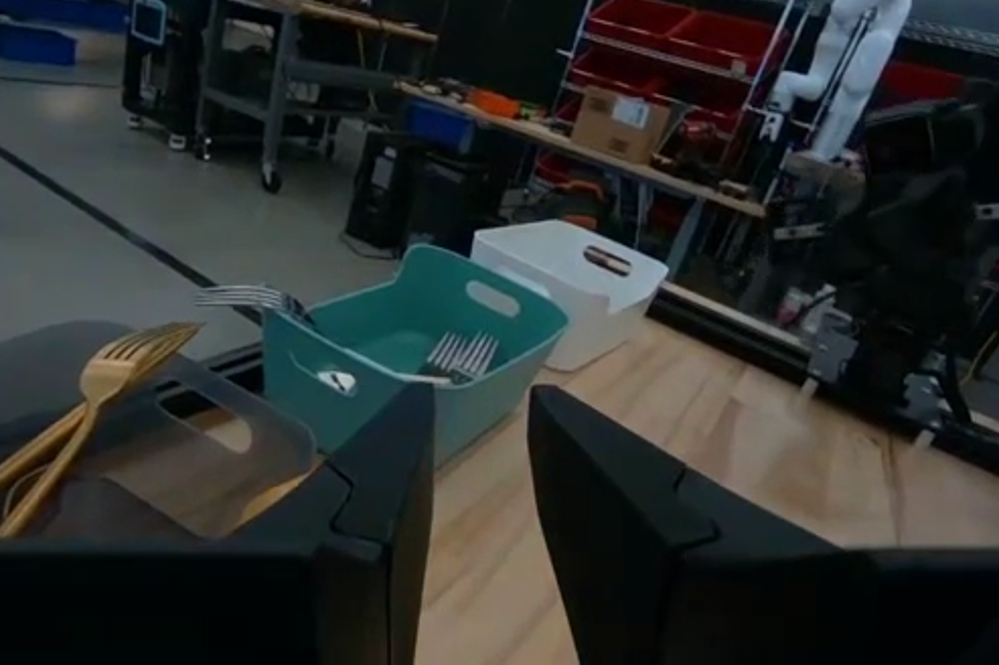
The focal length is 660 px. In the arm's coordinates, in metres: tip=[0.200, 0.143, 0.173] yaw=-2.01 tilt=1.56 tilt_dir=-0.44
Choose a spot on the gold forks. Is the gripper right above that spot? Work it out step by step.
Gold forks: pixel (84, 414)
Going straight down, the gripper lands: below the image
Error right in the image ≈ -0.124 m
Error up in the image ≈ 0.131 m
Image right, in the arm's axes = (cos(yaw), sin(yaw)) = (cos(-2.01), sin(-2.01)) = (-0.425, -0.905)
Image up, in the arm's axes = (-sin(yaw), cos(yaw)) = (0.905, -0.425)
Move = error right * image right + error up * image up = -0.124 * (-0.425, -0.905) + 0.131 * (0.905, -0.425) = (0.171, 0.057) m
Target = tip + move = (0.200, 0.143) + (0.171, 0.057) = (0.371, 0.200) m
Distance to move = sqrt(0.171^2 + 0.057^2) = 0.180 m
Lined up (within 0.02 m)? 0.180 >= 0.02, so no
